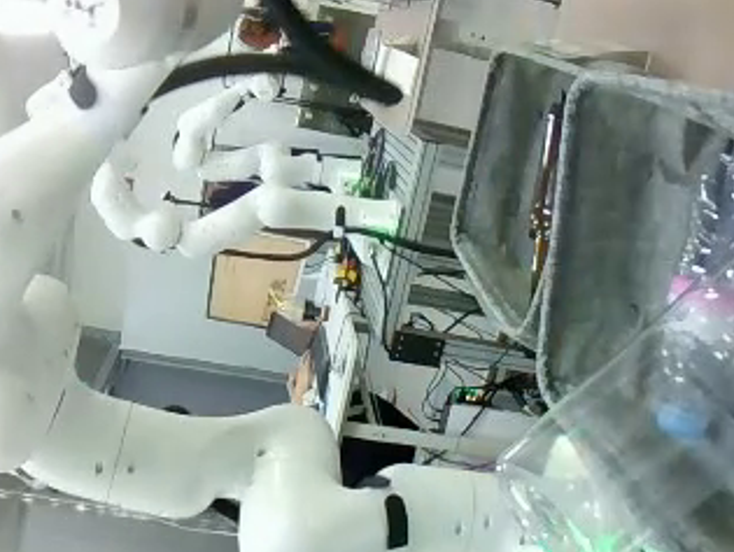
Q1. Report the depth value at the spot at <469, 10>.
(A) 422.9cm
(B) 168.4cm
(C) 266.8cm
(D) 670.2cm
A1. (A) 422.9cm

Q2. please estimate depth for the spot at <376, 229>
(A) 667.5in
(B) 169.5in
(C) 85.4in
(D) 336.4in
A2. (C) 85.4in

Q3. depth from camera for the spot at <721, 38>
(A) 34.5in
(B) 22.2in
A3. (B) 22.2in

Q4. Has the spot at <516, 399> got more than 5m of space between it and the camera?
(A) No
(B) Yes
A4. (A) No

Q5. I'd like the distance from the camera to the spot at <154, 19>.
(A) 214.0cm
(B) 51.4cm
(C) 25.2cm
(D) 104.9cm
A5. (B) 51.4cm

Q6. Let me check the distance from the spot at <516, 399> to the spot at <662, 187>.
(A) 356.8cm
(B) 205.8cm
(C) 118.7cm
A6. (B) 205.8cm

